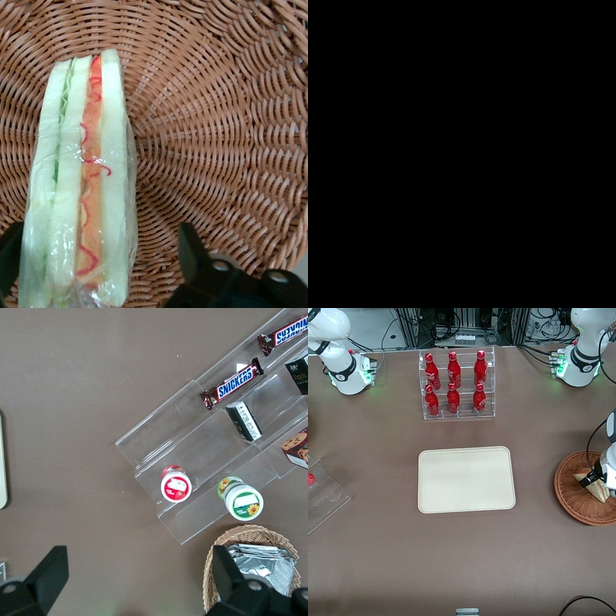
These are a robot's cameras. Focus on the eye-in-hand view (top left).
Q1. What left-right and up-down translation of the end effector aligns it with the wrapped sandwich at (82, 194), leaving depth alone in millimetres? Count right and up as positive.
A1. [-9, +31]

